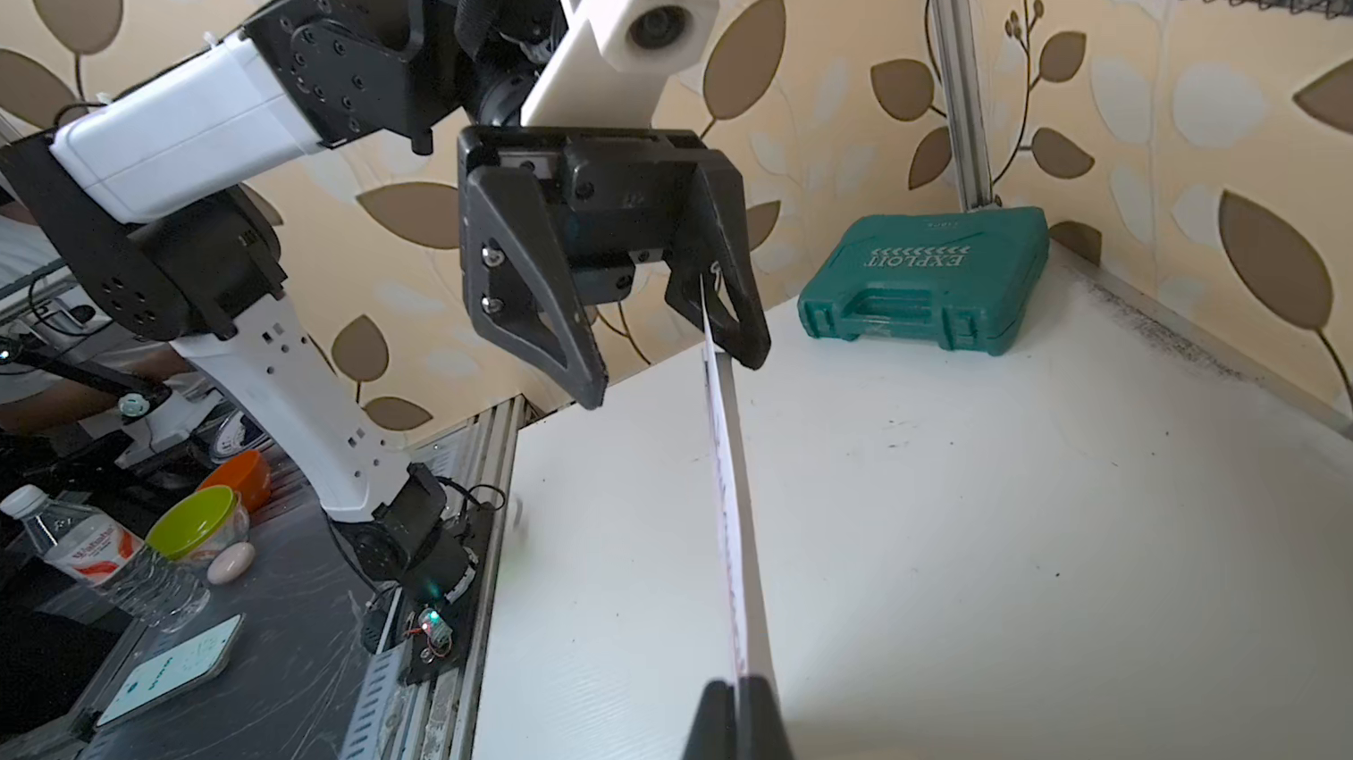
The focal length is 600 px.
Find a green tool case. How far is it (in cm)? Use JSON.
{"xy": [921, 277], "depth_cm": 64.9}
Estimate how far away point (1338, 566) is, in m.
0.36
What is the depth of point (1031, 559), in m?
0.44
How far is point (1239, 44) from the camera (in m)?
0.41
